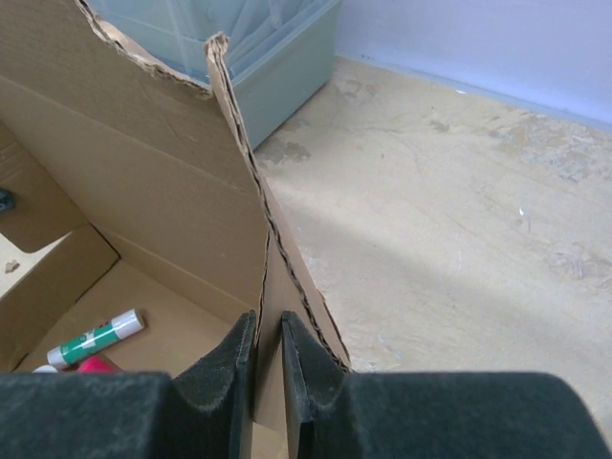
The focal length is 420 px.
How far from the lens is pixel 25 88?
0.193 meters

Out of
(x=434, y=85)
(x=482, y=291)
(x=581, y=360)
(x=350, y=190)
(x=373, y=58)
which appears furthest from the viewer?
(x=373, y=58)

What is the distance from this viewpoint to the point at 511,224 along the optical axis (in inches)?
15.48

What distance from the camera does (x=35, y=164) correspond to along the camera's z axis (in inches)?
11.63

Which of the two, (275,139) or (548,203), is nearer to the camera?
(548,203)

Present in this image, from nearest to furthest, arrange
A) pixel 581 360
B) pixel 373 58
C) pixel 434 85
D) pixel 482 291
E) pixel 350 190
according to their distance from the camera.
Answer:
pixel 581 360 → pixel 482 291 → pixel 350 190 → pixel 434 85 → pixel 373 58

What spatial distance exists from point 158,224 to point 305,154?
0.838 ft

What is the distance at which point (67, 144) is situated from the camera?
0.739 ft

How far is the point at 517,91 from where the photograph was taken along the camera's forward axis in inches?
20.20

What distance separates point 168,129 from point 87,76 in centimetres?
3.9

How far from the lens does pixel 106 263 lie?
0.392m

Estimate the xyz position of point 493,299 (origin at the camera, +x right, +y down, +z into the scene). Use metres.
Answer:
(0.153, 0.058, 0.351)

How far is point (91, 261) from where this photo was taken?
378 millimetres

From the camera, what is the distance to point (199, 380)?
0.258ft

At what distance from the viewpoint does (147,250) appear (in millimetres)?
313

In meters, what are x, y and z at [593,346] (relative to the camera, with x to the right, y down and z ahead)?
(0.213, 0.087, 0.323)

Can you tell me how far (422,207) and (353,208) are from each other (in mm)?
66

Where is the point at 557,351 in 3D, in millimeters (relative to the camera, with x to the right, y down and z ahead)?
(188, 92, 323)

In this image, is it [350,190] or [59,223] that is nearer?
[59,223]

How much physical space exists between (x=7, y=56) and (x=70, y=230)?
204 millimetres

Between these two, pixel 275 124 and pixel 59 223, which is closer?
pixel 59 223

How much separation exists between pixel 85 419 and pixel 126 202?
0.238m

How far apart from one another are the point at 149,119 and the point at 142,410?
138 millimetres
